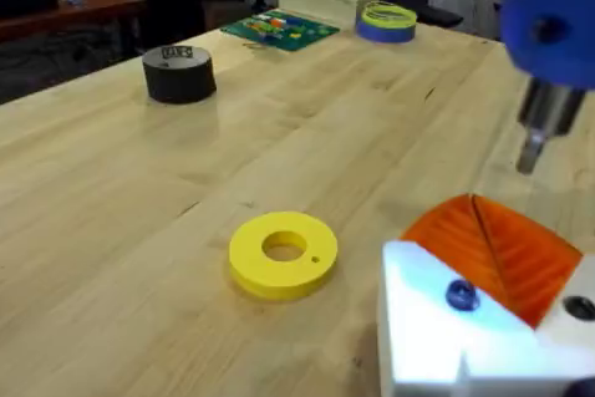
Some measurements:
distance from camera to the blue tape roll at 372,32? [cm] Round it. 84
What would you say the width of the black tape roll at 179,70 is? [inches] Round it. 3
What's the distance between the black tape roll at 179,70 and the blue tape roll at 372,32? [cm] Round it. 40
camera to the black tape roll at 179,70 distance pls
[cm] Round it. 56
